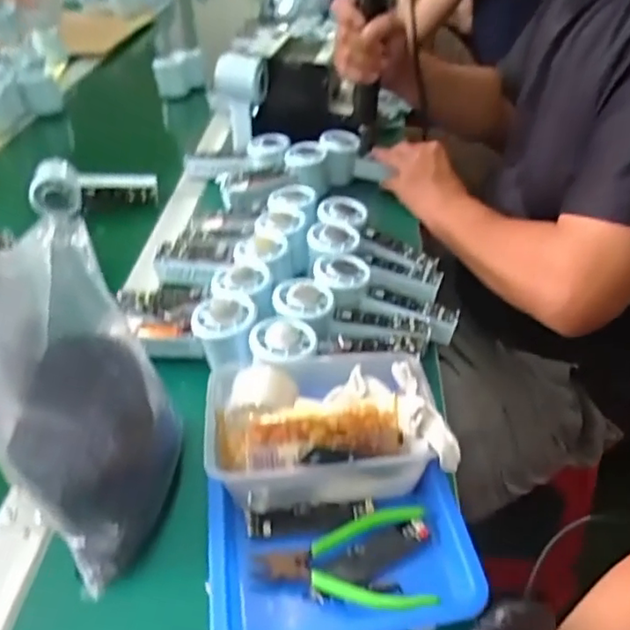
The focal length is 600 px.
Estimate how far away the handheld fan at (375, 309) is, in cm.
57.7
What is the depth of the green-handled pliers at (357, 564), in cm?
40.3
